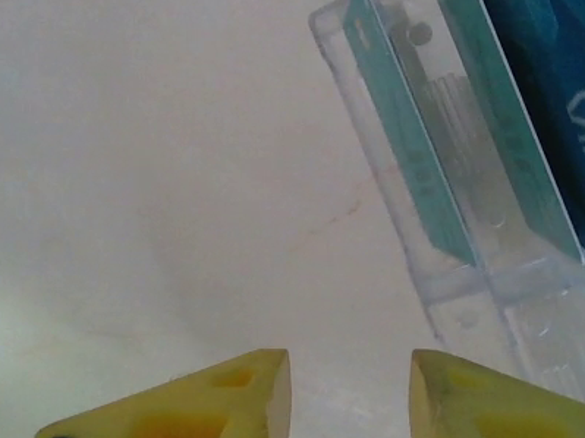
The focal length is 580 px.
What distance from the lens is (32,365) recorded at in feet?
0.93

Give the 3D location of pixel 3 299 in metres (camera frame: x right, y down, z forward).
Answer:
(-0.133, 0.037, 0.281)

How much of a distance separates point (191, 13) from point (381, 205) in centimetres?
10.4

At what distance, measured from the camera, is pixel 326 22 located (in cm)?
20.4

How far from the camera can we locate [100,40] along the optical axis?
23.7 centimetres

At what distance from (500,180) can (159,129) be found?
0.14 m

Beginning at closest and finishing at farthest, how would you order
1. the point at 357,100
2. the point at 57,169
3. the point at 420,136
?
the point at 420,136
the point at 357,100
the point at 57,169

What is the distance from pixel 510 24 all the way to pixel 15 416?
283mm

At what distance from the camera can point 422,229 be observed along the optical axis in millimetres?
207

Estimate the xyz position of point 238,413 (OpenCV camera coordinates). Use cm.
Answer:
(-0.6, 2.4, 7.3)

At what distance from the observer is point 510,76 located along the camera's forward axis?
118 millimetres

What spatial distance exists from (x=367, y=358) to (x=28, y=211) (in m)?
0.16

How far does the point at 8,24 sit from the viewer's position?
250 millimetres

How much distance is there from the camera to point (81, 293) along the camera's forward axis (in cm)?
26.5

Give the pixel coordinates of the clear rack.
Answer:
(462, 199)

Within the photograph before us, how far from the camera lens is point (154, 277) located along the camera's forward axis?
0.824 feet

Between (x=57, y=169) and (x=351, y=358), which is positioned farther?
(x=57, y=169)

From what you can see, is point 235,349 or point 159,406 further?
point 235,349
